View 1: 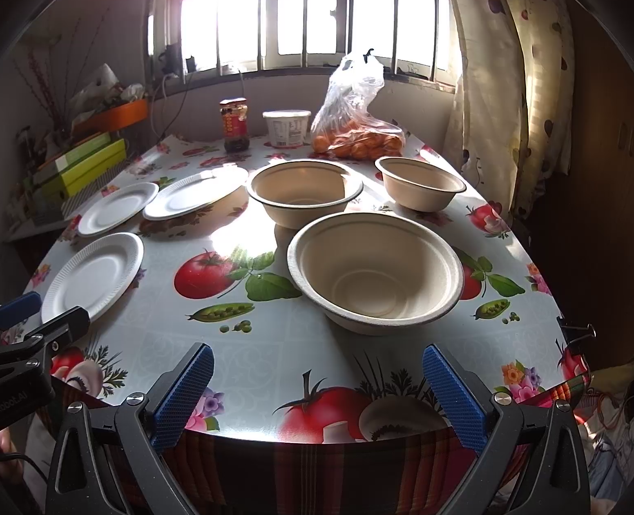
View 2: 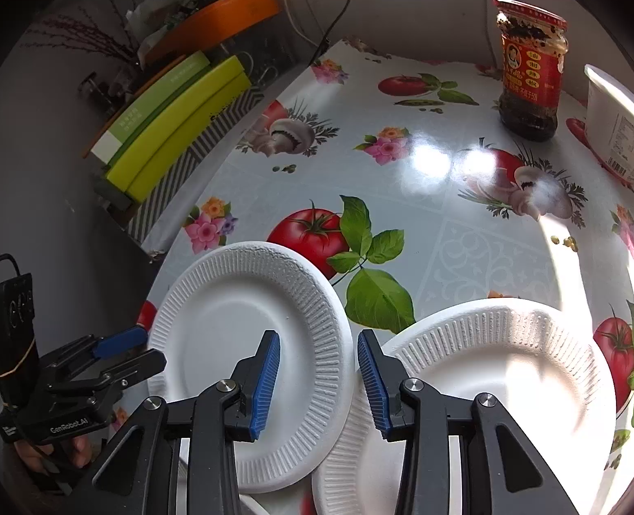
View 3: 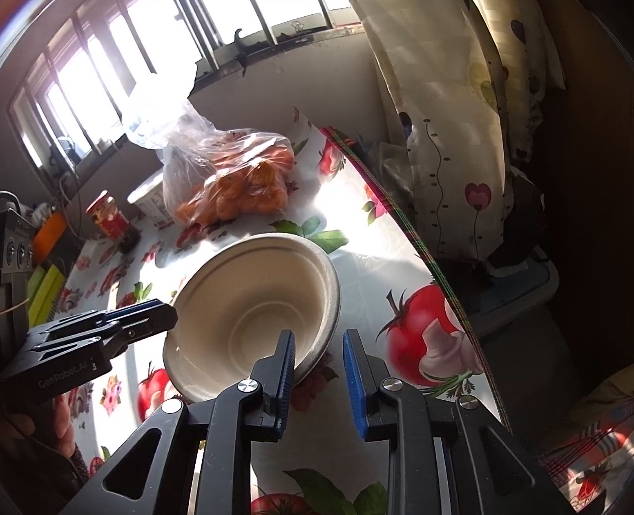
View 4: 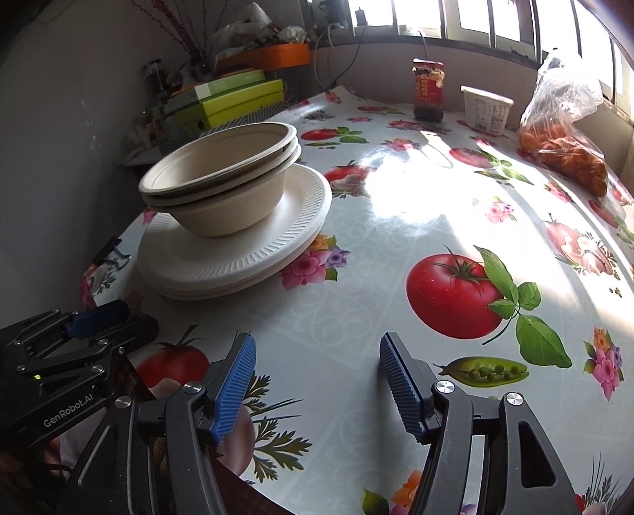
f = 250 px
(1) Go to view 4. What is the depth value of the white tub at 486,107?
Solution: 0.340 m, roughly.
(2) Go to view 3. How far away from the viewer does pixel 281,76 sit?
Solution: Around 0.448 m.
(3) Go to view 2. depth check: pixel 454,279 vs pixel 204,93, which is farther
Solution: Farther: pixel 204,93
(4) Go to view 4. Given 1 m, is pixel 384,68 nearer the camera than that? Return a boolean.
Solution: True
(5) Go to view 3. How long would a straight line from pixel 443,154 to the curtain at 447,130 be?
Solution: Straight line: 0.039 m.
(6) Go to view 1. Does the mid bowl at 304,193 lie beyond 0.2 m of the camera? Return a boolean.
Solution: True
